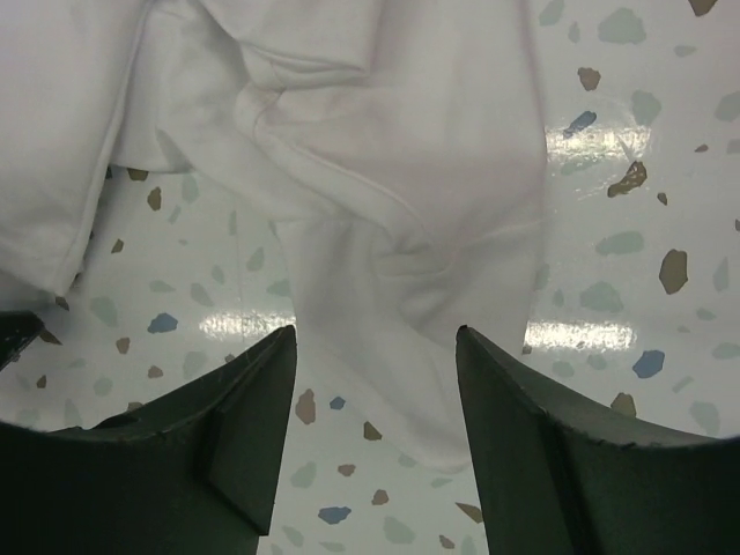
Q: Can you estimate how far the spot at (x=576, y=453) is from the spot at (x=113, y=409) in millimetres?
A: 287
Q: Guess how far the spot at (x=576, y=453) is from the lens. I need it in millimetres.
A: 61
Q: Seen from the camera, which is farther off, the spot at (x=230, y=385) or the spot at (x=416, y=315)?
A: spot at (x=416, y=315)
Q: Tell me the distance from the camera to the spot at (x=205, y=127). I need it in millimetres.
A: 218
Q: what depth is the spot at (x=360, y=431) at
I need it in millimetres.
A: 248
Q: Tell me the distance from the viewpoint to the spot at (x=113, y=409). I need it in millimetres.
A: 272
